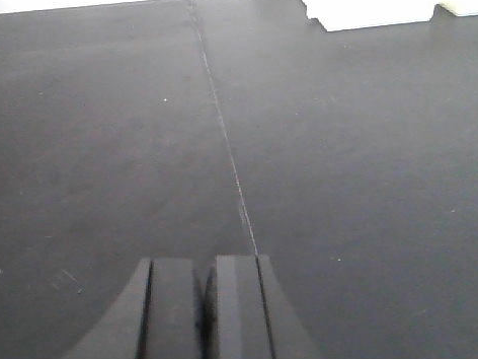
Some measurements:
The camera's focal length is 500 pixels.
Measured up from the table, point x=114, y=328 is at 16 cm.
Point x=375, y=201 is 0 cm above the table.
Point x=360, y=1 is 4 cm above the table.
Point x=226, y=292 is 15 cm above the table.
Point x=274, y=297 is 15 cm above the table.
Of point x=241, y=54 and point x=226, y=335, point x=226, y=335 is higher.
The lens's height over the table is 23 cm.
